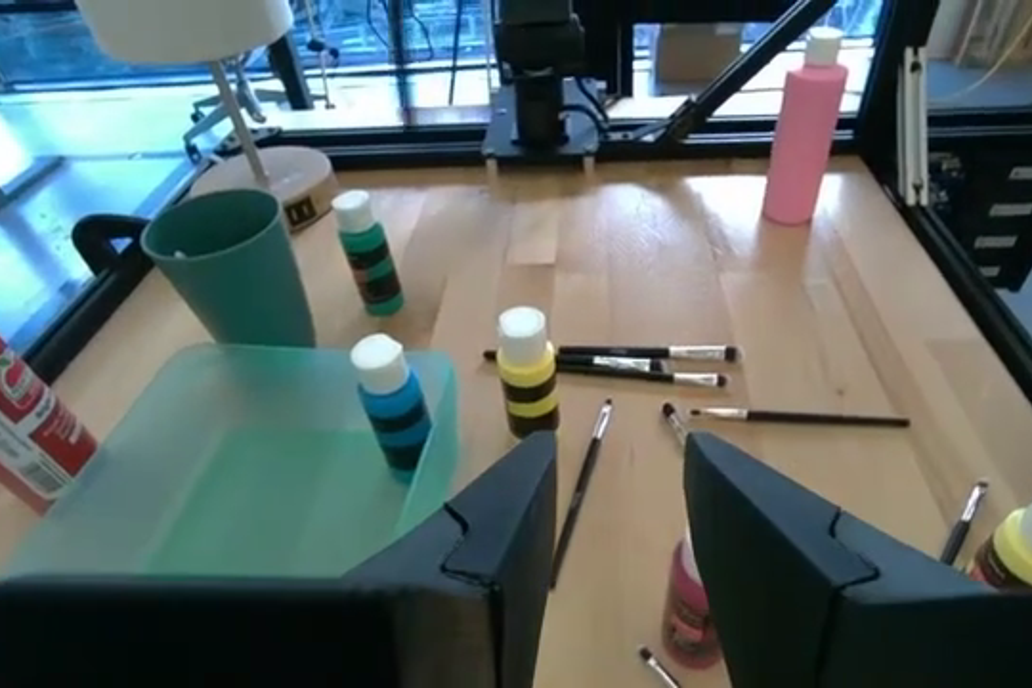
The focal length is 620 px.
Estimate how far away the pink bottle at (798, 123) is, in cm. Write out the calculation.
Physical span: about 4.8 cm
Endpoints: (778, 119), (834, 132)
Span in the image = sqrt((834 - 778)^2 + (132 - 119)^2) = 57 px
Distance = focal length * physical span / span in the image = 620 * 4.8 / 57 = 52.2 cm
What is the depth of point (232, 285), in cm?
38.6
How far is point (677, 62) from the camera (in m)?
2.727
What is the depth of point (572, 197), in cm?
63.5
